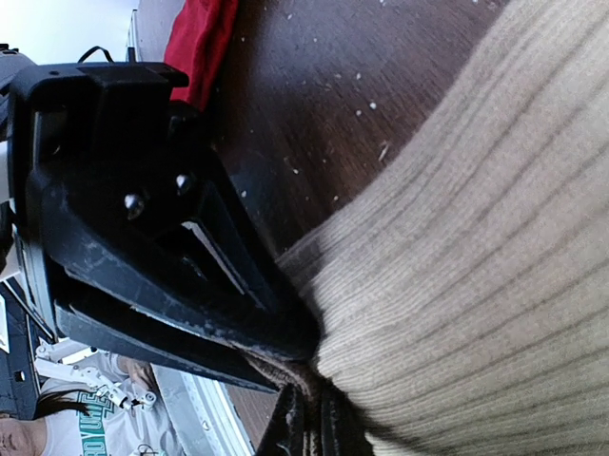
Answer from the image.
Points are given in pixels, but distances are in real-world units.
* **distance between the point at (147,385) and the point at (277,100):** 42.0 inches
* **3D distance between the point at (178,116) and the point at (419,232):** 3.3 inches
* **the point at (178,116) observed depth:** 3.9 inches
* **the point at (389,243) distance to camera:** 2.7 inches
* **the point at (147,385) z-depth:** 34.0 inches
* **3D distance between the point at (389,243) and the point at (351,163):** 0.9 inches
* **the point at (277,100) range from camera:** 4.0 inches
